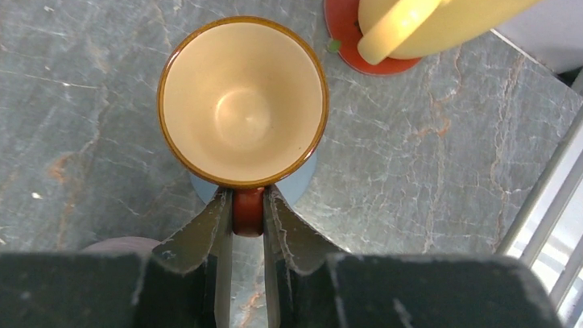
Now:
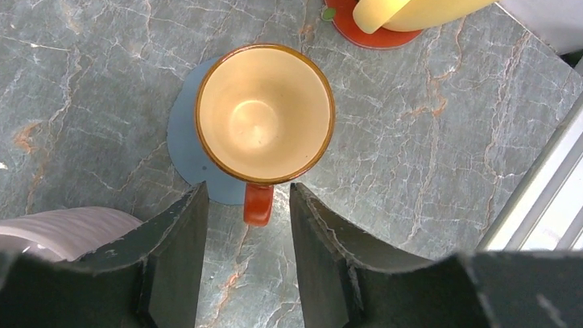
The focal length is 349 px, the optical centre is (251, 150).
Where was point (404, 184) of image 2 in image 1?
[414, 203]
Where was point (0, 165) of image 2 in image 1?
[34, 195]
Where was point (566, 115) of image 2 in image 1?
[567, 131]
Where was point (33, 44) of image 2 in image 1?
[65, 83]
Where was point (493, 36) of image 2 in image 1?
[489, 60]
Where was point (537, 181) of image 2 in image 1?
[544, 196]
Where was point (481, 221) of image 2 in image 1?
[492, 236]
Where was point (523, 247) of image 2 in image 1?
[535, 260]
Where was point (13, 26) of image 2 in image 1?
[48, 68]
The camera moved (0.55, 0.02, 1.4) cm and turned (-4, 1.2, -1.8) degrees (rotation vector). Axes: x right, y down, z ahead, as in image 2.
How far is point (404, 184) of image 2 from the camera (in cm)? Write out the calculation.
In image 1: (414, 203)
Lens distortion: small
With the camera's turn undone = (414, 203) rotated by (4, -1.2, 1.8) degrees = (403, 183)
Shift in x = 403 - 404 = -1 px, too small to triangulate
Depth ≈ 22.3 cm
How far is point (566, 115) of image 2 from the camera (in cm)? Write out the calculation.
In image 1: (567, 131)
Lens distortion: small
With the camera's turn undone = (567, 131) rotated by (4, -1.2, 1.8) degrees = (556, 117)
Shift in x = 556 - 566 = -10 px
Pixels from centre = 556 - 251 = 305 px
Depth = (focal length · move right - pixels from centre · move ahead) / shift = (349 · 0.55 - 305 · 1.4) / (-10) = (191.95 - 427) / (-10) = -235.05 / (-10) = 23.5 cm
